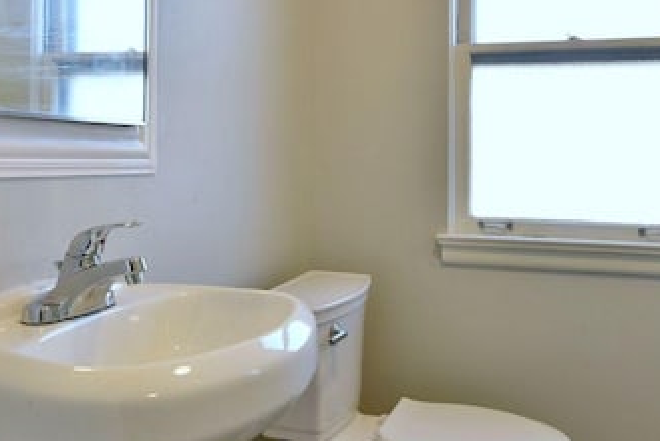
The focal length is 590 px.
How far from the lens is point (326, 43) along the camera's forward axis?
186cm

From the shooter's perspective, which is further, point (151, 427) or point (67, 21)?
point (67, 21)

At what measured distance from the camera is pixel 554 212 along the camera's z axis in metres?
1.73

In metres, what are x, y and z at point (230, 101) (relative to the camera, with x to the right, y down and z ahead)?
(-0.24, -0.30, 1.45)

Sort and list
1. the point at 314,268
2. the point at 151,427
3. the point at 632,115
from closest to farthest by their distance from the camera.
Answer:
1. the point at 151,427
2. the point at 632,115
3. the point at 314,268

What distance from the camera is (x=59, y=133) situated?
0.96 meters

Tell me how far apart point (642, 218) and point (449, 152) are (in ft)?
1.91

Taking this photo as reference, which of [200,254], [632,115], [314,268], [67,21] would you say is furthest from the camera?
[314,268]

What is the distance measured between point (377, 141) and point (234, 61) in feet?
1.86

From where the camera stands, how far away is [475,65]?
5.76 feet

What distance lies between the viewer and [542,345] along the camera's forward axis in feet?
5.67

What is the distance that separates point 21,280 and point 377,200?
3.71ft

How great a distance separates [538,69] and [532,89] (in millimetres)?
63

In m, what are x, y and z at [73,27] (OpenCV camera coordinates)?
(-0.42, -0.33, 0.97)

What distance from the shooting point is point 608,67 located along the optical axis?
5.38ft

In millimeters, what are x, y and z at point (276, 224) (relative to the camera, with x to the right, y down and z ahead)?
(-149, 2, 1718)

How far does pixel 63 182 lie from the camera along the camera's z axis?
0.98 meters

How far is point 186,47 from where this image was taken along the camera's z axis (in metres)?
1.27

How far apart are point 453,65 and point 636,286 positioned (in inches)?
32.3

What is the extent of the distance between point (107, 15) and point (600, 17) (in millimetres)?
1344

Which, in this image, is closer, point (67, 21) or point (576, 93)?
point (67, 21)

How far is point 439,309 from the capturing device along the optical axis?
182cm
